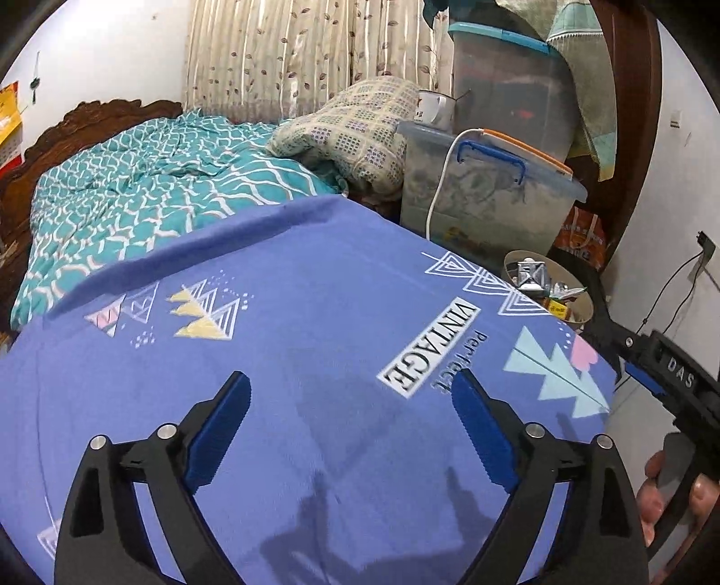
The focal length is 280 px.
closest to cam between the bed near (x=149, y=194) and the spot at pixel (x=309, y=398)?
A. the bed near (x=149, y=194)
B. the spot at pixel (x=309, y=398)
B
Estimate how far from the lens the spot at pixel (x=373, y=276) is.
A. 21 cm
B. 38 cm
B
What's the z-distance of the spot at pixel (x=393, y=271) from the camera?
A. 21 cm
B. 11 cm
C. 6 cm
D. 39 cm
D
